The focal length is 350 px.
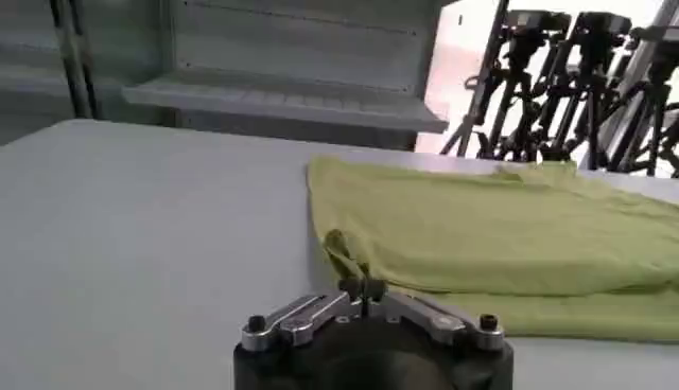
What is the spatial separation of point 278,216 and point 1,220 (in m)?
0.22

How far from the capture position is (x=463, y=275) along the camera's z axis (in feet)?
0.95

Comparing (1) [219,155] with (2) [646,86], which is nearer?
(1) [219,155]

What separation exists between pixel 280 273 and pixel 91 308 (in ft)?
0.39

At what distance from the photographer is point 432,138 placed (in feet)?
4.73

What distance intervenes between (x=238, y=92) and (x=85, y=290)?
2.931 feet

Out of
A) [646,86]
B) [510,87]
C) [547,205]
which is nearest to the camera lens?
[547,205]

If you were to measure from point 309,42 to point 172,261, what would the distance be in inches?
44.56

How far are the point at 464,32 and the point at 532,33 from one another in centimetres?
30.4

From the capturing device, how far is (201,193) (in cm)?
35.5

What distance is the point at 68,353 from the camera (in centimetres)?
18.7

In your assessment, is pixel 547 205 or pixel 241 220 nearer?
pixel 241 220

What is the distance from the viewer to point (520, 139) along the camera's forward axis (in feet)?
3.60

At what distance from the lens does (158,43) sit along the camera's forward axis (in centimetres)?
114.0

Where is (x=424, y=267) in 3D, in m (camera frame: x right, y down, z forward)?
(0.070, 0.057, 0.291)

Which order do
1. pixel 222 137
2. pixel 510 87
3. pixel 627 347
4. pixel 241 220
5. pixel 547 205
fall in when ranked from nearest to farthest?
1. pixel 627 347
2. pixel 241 220
3. pixel 547 205
4. pixel 222 137
5. pixel 510 87

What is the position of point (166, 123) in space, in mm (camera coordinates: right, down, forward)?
(-617, -268, 1230)

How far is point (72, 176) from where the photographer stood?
0.35 m

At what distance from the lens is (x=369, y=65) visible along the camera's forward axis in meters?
1.27

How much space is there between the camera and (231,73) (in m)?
1.23

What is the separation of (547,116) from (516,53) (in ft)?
0.80

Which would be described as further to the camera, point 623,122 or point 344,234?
point 623,122

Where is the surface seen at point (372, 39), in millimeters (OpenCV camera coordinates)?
(114, -565, 1235)
